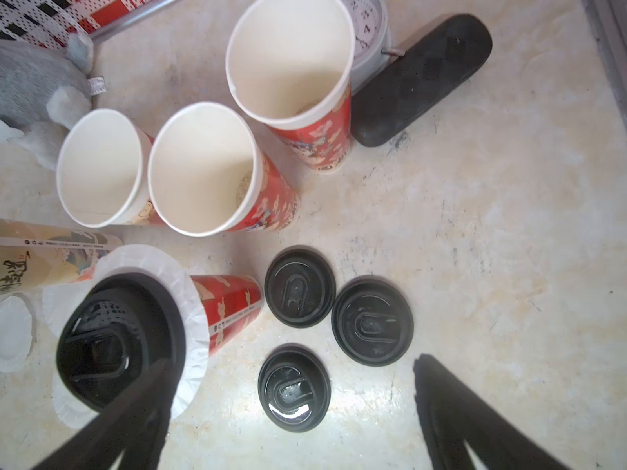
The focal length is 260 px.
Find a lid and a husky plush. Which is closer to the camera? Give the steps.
Lid: pixel (371, 317), depth: about 28.9 cm
Husky plush: pixel (21, 89), depth: about 36.7 cm
Depths: 28.9 < 36.7
Answer: lid
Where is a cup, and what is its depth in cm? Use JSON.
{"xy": [290, 49], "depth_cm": 20.3}
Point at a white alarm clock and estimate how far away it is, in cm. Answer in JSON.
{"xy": [374, 41], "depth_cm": 28.1}
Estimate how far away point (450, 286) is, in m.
0.286
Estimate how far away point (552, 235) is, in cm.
26.5
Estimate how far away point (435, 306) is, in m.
0.289
